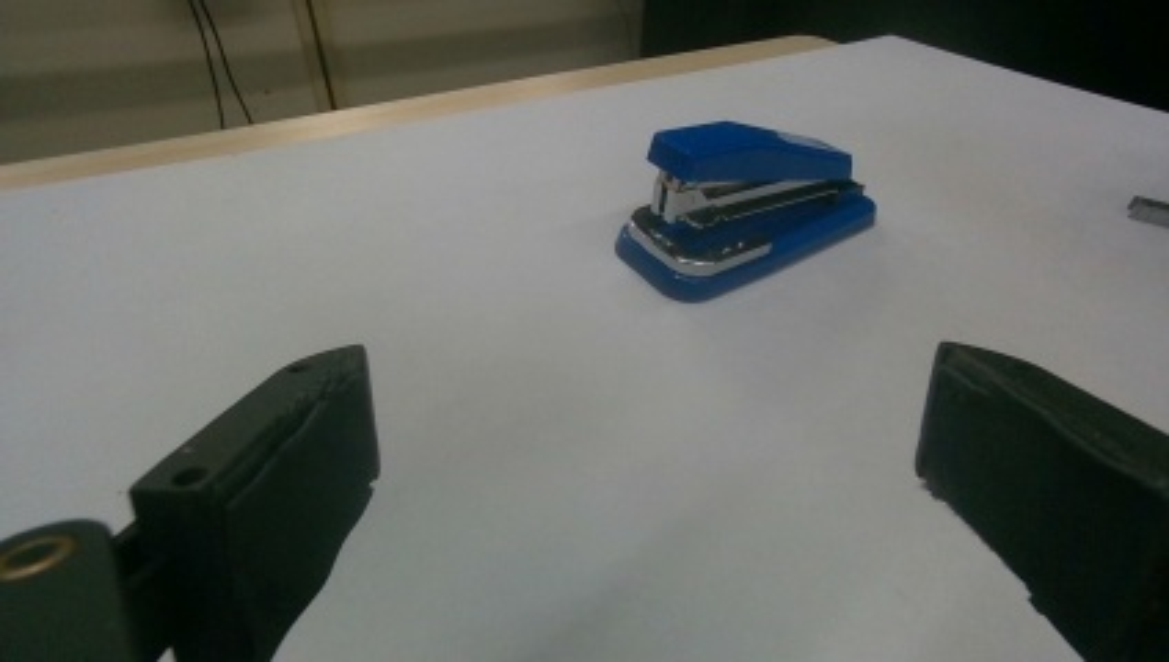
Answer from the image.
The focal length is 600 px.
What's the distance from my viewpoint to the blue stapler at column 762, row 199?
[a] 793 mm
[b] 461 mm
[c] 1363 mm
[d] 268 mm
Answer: d
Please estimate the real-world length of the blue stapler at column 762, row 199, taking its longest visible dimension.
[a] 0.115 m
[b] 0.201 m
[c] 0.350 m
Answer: a
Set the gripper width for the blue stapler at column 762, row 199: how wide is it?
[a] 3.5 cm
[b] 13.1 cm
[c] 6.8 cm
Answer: c
